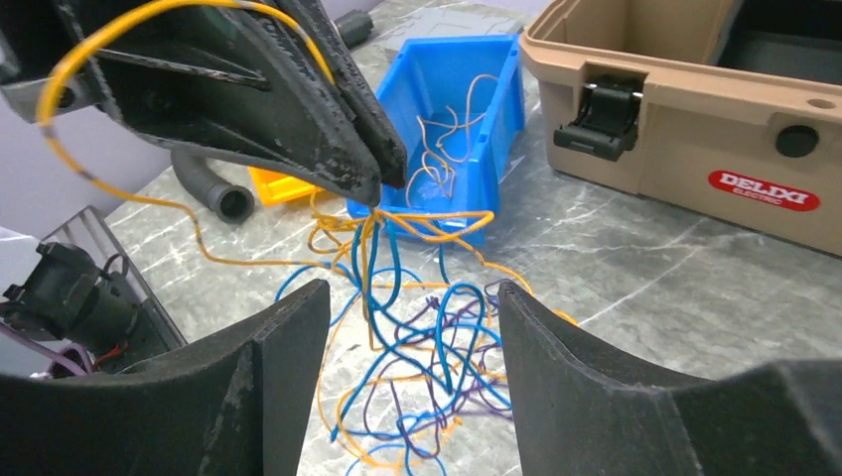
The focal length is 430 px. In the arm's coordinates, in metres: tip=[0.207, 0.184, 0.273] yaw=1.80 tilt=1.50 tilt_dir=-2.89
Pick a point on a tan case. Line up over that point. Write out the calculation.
Tan case: pixel (703, 163)
Going straight down, the gripper lands at: (412, 290)
Gap right in the image ≈ 0.201 m
Gap up in the image ≈ 0.198 m
Image right, in the arm's axes = (cos(yaw), sin(yaw)) = (cos(1.80), sin(1.80)) = (-0.227, 0.974)
Image up, in the arm's axes = (-sin(yaw), cos(yaw)) = (-0.974, -0.227)
Move = gap right · image right + gap up · image up = 0.201 · (-0.227, 0.974) + 0.198 · (-0.974, -0.227) = (-0.238, 0.151) m
Target = tip + move = (0.207, 0.184) + (-0.238, 0.151) = (-0.031, 0.335) m
Length of the move = √((-0.238)² + 0.151²) = 0.282 m
Lined up to begin with (within 0.02 m)? 0.282 ≥ 0.02, so no
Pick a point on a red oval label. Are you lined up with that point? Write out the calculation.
Red oval label: pixel (793, 198)
Going straight down, the gripper lands at: (412, 290)
Gap right in the image ≈ 0.259 m
Gap up in the image ≈ 0.157 m
Image right, in the arm's axes = (cos(yaw), sin(yaw)) = (cos(1.80), sin(1.80)) = (-0.227, 0.974)
Image up, in the arm's axes = (-sin(yaw), cos(yaw)) = (-0.974, -0.227)
Move = gap right · image right + gap up · image up = 0.259 · (-0.227, 0.974) + 0.157 · (-0.974, -0.227) = (-0.212, 0.217) m
Target = tip + move = (0.207, 0.184) + (-0.212, 0.217) = (-0.005, 0.401) m
Length of the move = √((-0.212)² + 0.217²) = 0.303 m
Lined up (within 0.02 m)? 0.303 ≥ 0.02, so no
